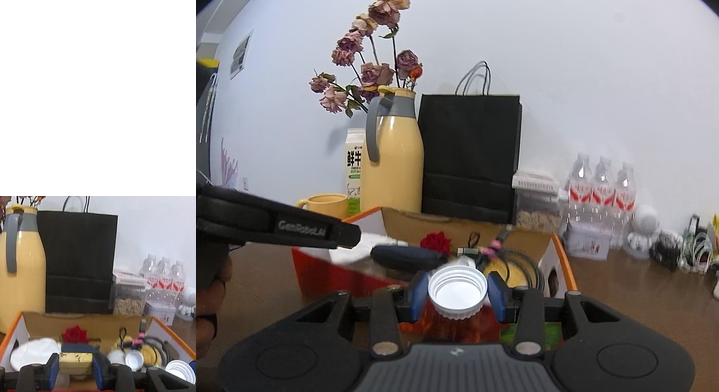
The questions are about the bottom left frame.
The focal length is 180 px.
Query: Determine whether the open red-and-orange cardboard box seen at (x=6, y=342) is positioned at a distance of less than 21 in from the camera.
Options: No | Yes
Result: Yes
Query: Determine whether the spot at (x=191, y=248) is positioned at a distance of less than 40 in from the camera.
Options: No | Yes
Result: Yes
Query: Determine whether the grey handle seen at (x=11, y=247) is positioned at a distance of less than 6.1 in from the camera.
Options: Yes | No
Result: No
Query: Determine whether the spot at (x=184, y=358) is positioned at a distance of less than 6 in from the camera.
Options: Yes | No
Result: No
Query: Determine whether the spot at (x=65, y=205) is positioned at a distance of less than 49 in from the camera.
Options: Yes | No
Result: Yes
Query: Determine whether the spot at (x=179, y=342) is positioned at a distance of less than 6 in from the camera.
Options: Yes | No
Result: No
